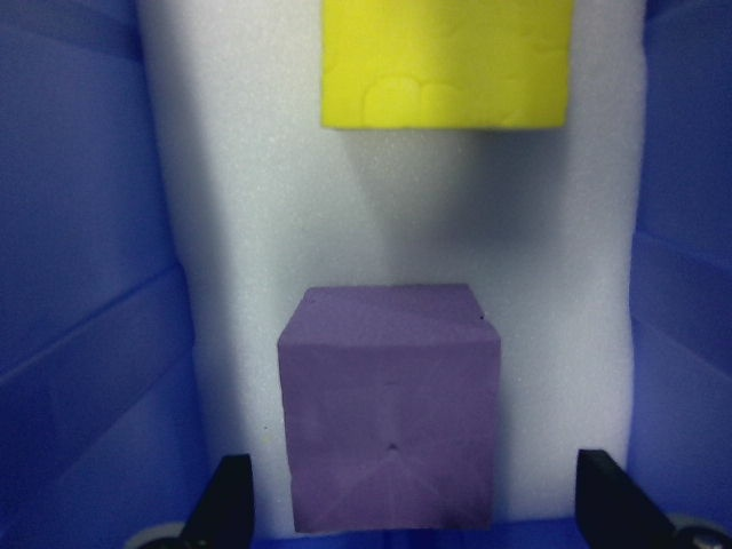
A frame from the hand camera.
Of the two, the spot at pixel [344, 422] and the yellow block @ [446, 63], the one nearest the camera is the yellow block @ [446, 63].
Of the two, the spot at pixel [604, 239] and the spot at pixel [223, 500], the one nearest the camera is the spot at pixel [223, 500].
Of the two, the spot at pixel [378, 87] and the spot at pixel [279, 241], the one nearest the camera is the spot at pixel [378, 87].
